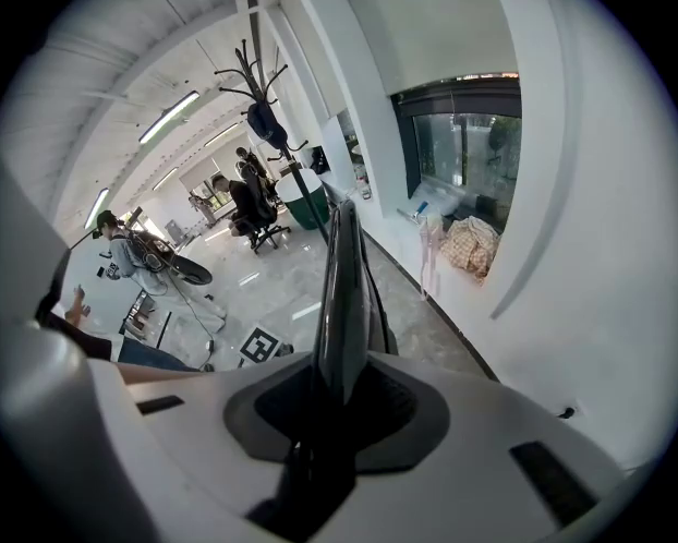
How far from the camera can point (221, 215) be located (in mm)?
5006

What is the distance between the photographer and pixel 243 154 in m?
2.751

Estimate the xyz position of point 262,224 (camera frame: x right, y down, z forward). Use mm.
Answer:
(-1107, -687, 2200)

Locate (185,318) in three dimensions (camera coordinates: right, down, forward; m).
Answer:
(-1.596, 0.498, 1.310)

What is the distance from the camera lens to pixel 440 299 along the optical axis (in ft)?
2.903

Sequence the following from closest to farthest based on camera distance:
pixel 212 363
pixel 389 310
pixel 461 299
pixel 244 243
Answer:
1. pixel 461 299
2. pixel 389 310
3. pixel 212 363
4. pixel 244 243

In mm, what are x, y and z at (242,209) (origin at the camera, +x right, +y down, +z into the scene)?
(-1312, -842, 1979)

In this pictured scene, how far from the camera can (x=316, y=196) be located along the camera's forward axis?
6.773ft

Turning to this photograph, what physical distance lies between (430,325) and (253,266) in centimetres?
224.4

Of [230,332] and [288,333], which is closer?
[288,333]

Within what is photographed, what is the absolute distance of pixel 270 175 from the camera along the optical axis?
12.311ft

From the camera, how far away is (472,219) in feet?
2.160

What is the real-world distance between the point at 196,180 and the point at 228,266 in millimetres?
4560

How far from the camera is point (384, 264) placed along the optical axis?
1429 millimetres

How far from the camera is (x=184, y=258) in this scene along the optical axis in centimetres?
131.1

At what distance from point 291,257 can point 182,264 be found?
47.87 inches

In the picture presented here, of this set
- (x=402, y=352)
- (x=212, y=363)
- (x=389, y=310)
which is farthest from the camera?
(x=212, y=363)

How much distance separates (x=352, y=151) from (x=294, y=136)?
1694 millimetres

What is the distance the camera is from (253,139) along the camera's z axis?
164.22 inches

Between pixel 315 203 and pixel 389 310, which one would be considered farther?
pixel 315 203

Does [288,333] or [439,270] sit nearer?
[439,270]

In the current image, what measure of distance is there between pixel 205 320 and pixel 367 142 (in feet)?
6.903

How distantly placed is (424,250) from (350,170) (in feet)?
4.571
